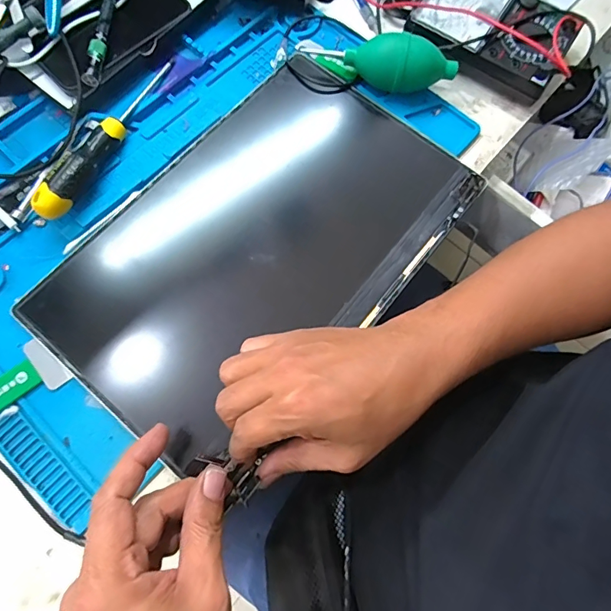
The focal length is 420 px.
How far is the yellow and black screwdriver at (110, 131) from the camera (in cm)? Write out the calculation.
Edge pixels: (173, 63), (37, 216)
True span parallel to the image plane ≈ 18.0 cm
Apparent span = √((173 − 37)² + (216 − 63)²) = 205 px
Depth = focal length × true span / apparent span = 420 × 18.0 / 205 = 36.9 cm
